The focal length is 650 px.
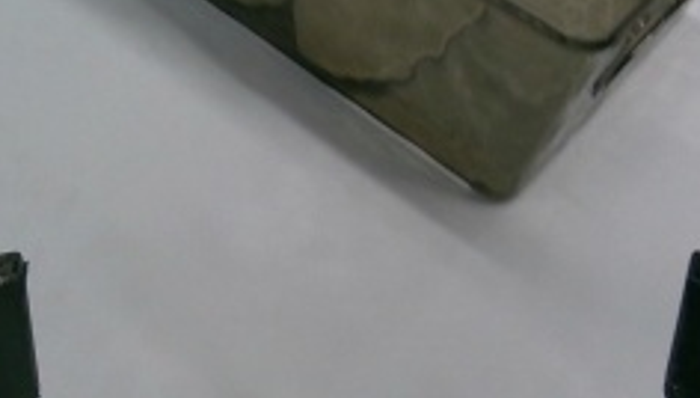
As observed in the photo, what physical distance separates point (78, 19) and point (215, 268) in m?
0.135

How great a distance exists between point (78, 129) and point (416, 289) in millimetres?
139

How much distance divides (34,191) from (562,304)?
0.186 metres

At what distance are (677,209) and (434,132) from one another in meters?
0.094

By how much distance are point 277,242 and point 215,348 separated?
0.043 metres

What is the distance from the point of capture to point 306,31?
0.799 feet

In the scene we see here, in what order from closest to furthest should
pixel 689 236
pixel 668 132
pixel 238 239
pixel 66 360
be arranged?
1. pixel 66 360
2. pixel 238 239
3. pixel 689 236
4. pixel 668 132

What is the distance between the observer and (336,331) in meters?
0.204

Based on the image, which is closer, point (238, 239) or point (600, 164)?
point (238, 239)

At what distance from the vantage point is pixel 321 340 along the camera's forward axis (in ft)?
0.663

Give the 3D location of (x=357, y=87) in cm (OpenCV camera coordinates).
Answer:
(0.2, -4.1, 24.5)

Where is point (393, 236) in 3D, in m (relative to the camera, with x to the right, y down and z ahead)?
(0.014, 0.013, 0.226)

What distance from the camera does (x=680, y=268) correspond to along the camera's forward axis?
231mm

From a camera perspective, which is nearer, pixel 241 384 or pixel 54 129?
pixel 241 384

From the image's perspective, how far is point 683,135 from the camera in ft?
0.867

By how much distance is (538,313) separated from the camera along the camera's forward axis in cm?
21.5

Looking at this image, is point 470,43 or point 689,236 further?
point 689,236

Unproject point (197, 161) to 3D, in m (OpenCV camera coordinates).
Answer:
(-0.057, -0.014, 0.234)

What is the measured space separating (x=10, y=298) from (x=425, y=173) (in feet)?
0.591

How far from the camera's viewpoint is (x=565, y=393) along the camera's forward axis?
202 millimetres

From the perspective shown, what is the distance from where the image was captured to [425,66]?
0.700ft

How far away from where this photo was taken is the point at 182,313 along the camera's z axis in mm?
202

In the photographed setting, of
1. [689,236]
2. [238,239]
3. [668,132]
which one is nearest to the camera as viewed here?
[238,239]
